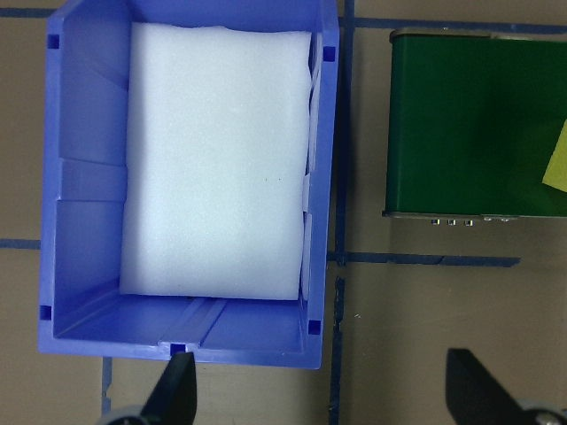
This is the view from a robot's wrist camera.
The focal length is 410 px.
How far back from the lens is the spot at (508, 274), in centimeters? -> 41.3cm
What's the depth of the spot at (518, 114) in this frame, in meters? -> 0.339m
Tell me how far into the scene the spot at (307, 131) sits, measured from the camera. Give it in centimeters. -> 38.2cm
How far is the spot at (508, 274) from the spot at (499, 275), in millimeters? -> 10mm
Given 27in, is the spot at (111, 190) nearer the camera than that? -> yep
